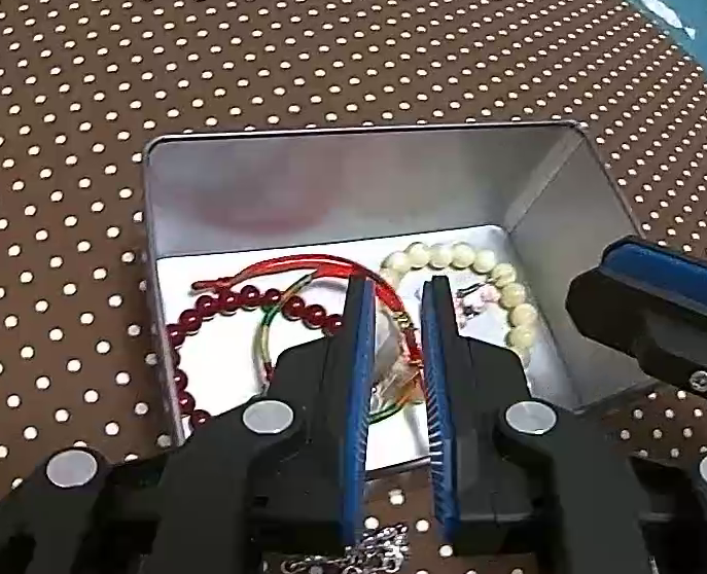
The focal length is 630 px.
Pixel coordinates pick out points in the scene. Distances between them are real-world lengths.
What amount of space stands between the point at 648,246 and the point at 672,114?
0.233m

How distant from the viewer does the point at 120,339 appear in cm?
19.6

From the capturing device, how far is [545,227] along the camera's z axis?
0.224 m

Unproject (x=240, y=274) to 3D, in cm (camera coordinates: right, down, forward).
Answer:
(-3.8, -0.4, 21.1)

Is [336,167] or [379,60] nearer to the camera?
[336,167]

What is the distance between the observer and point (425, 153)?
0.626ft

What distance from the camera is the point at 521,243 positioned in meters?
0.239

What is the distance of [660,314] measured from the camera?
13.0 cm

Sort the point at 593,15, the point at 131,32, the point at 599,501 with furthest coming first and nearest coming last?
1. the point at 593,15
2. the point at 131,32
3. the point at 599,501

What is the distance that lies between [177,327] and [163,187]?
0.159ft

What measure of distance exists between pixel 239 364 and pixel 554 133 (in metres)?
0.128

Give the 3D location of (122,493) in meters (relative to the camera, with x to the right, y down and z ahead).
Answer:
(-0.030, 0.028, 0.077)

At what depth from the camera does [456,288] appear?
0.232 m

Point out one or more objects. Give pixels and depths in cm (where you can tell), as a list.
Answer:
- red cord bracelet (306, 262)
- cream bead bracelet (498, 277)
- open silver tin (538, 214): 22.6 cm
- dark red bead bracelet (192, 322)

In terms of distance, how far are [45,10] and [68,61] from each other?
0.123 ft

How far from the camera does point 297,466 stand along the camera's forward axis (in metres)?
0.081

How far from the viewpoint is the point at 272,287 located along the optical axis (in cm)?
21.1

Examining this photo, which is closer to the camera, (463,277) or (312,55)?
(463,277)
